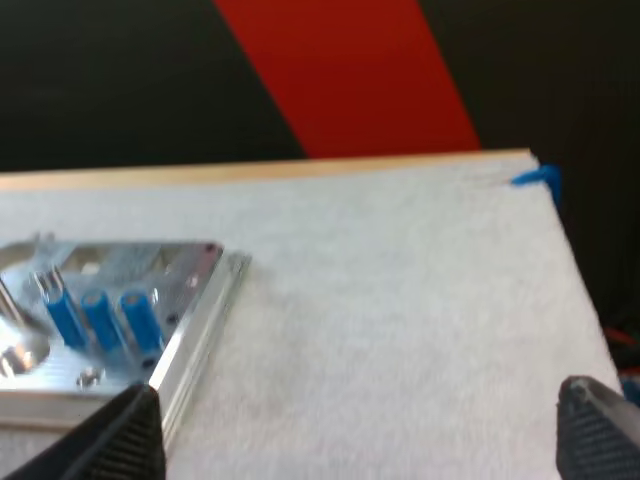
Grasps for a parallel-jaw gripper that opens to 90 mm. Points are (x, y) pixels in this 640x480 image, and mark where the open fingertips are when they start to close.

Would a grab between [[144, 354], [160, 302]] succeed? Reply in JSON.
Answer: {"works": true}

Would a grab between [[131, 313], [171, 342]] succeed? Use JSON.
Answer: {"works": false, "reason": "blocked"}

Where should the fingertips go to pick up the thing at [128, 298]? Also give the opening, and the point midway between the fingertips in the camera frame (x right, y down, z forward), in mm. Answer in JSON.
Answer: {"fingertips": [[141, 353], [158, 303]], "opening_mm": 52, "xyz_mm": [-131, 58, 452]}

